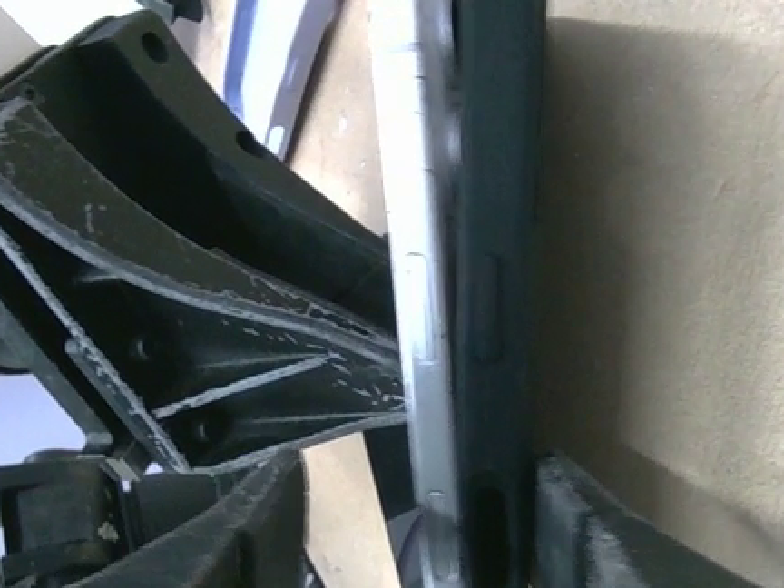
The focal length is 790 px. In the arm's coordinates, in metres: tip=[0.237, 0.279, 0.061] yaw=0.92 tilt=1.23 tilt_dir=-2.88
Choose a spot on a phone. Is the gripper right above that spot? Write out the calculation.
Phone: at (414, 60)
Where the gripper would land: (627, 428)
Gap right in the picture: about 0.004 m
Gap up in the picture: about 0.071 m
Picture right, in the arm's axes = (cos(yaw), sin(yaw)) = (cos(0.92), sin(0.92)) = (0.606, 0.796)
Picture up, in the arm's axes = (-sin(yaw), cos(yaw)) = (-0.796, 0.606)
Move = gap right * picture right + gap up * picture up = 0.004 * (0.606, 0.796) + 0.071 * (-0.796, 0.606) = (-0.054, 0.046) m
Goal = tip + move = (0.237, 0.279) + (-0.054, 0.046) = (0.183, 0.325) m
Distance to move = sqrt((-0.054)^2 + 0.046^2) = 0.071 m
Lined up (within 0.02 m)? 0.071 >= 0.02, so no
